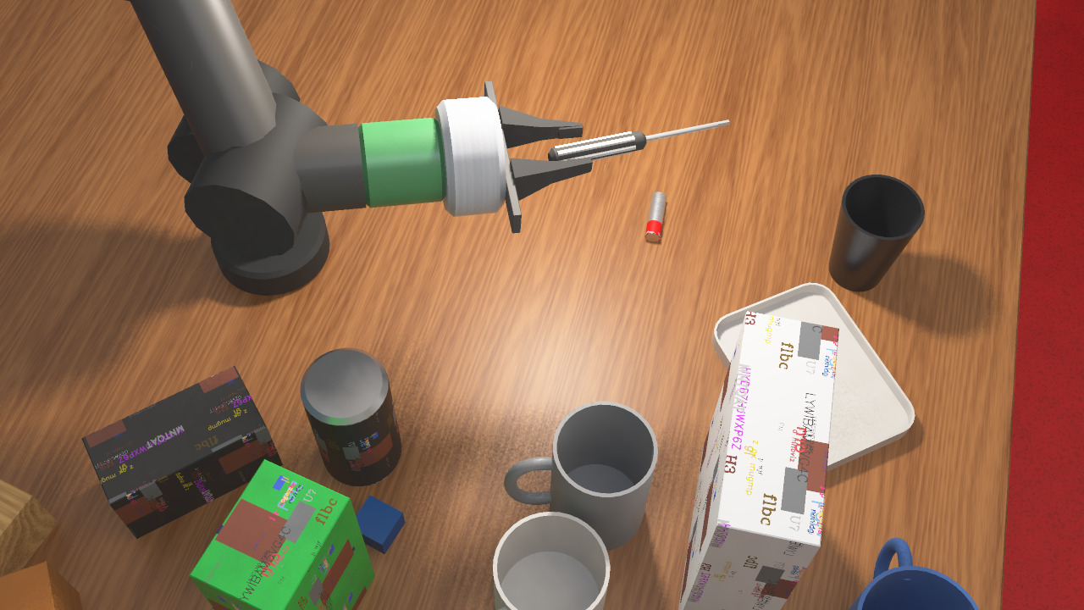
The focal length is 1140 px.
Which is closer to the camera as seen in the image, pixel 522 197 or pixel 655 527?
pixel 522 197

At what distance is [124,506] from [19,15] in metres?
0.634

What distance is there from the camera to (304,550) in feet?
2.439

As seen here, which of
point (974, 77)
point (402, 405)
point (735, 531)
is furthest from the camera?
point (974, 77)

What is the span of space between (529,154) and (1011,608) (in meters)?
1.029

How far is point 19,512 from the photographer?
2.826 feet

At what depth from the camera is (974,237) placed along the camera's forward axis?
108.4 cm

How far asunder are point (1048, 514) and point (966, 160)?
2.641 feet

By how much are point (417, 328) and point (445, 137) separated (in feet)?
0.911

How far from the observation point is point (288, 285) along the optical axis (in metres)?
1.026

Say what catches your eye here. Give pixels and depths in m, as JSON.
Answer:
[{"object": "screwdriver", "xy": [618, 143], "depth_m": 0.832}]

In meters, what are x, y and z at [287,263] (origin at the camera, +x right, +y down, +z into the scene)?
(-0.227, -0.037, 1.013)

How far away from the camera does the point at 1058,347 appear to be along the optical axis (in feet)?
6.105

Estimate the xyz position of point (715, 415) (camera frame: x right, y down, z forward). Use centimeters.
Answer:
(13.5, 8.6, 88.7)

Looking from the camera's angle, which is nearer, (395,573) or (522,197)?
(522,197)

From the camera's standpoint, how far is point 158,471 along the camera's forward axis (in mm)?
864

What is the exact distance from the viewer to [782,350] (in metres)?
0.758

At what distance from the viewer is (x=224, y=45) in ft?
2.459
